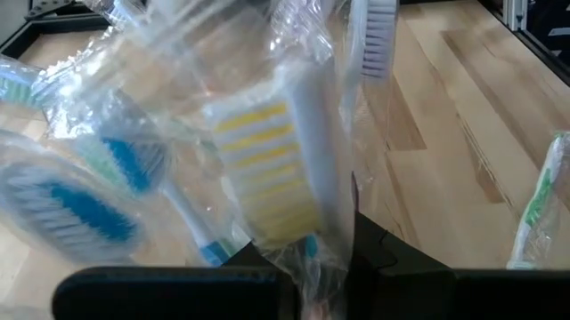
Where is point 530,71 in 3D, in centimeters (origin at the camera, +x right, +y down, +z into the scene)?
(29.0, -10.8, 33.9)

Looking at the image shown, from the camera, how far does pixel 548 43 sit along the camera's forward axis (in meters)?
0.506

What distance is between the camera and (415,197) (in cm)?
24.7

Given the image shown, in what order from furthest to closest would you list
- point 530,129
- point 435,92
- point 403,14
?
point 403,14 → point 435,92 → point 530,129

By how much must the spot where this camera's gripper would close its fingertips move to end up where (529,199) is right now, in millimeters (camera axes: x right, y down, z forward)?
(192, 12, 128)

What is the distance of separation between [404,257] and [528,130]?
0.314m

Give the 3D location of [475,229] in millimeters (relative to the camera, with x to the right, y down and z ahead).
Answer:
(148, 53, 225)

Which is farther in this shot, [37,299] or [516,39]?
[516,39]

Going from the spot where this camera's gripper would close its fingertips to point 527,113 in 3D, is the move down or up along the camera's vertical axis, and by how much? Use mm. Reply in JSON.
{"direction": "up", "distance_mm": 71}

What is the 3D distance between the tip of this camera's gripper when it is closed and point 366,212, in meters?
0.146

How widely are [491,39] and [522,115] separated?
151mm

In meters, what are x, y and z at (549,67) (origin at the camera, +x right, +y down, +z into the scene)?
(0.313, -0.114, 0.341)

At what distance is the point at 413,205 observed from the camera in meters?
0.242

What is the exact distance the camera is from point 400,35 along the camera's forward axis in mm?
410

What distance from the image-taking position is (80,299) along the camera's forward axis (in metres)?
0.035

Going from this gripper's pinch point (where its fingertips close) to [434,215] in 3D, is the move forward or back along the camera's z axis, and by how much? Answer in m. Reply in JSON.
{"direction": "forward", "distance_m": 0.126}

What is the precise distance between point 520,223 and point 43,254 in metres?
0.386

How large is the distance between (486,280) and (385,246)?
33 millimetres

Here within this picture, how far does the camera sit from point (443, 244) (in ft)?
0.722

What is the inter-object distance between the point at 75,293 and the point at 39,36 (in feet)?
2.052

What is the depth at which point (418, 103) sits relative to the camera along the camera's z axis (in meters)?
0.319

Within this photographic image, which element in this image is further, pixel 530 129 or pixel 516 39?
pixel 516 39

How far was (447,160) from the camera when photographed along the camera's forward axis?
26.8cm

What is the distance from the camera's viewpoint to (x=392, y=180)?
0.852 ft

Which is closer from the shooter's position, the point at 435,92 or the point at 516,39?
the point at 435,92

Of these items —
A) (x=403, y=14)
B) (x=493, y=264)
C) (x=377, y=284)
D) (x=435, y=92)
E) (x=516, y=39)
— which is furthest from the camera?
(x=403, y=14)

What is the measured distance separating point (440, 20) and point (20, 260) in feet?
1.858
